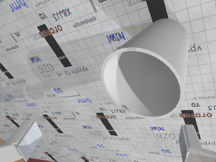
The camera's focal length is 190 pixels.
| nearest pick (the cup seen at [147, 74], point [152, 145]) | cup seen at [147, 74] |
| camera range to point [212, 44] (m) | 0.20 |
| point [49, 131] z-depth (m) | 0.56 |
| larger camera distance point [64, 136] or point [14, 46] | point [64, 136] |
